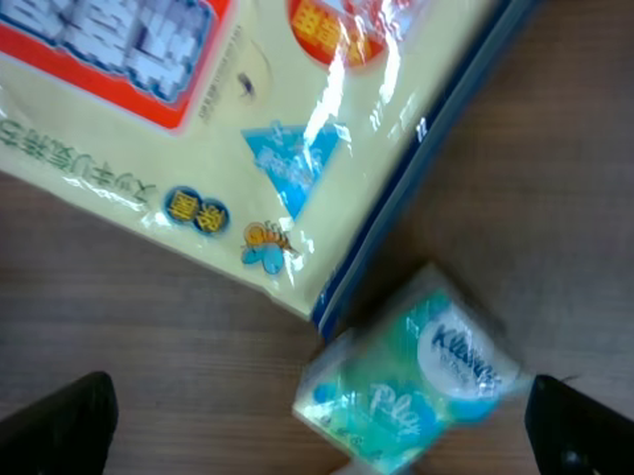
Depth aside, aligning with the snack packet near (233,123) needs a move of 3 cm left and 5 cm up.
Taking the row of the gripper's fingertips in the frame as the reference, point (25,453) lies below it.
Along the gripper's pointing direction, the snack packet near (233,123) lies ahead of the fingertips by 5 cm.
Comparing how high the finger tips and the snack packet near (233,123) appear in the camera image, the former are lower.
